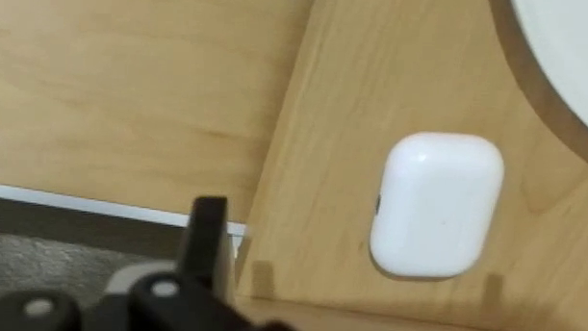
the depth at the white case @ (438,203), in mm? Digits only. 256
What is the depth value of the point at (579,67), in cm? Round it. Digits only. 24
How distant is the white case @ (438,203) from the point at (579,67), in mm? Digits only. 68
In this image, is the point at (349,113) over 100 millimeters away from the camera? yes
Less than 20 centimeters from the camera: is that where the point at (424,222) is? no
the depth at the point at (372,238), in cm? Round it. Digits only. 27
